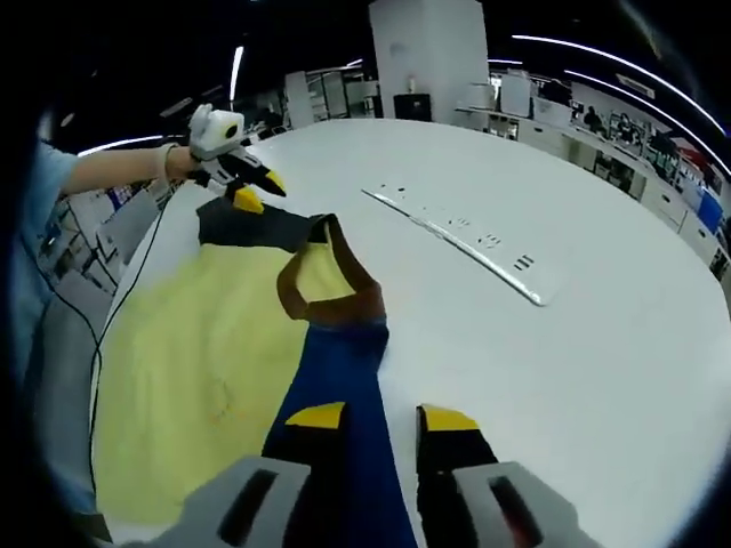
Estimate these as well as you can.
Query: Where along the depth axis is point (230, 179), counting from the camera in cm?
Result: 26.0 cm
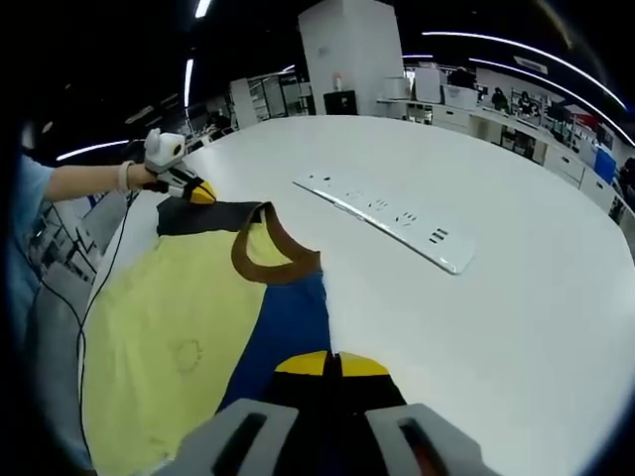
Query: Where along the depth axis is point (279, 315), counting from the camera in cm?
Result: 15.2 cm
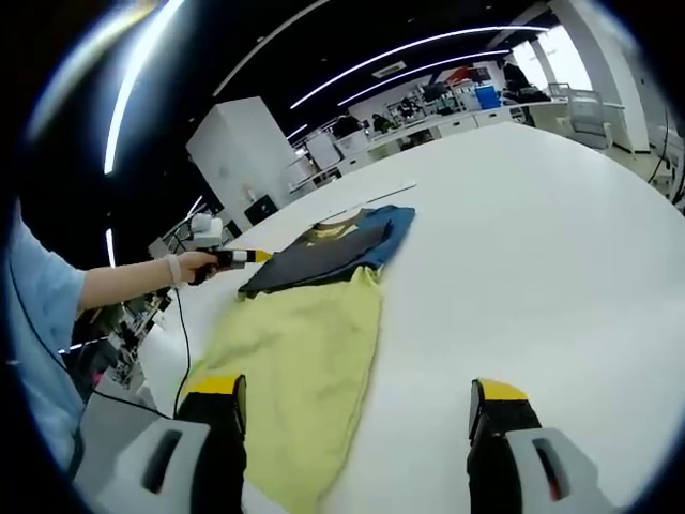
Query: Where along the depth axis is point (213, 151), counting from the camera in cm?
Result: 237.0 cm
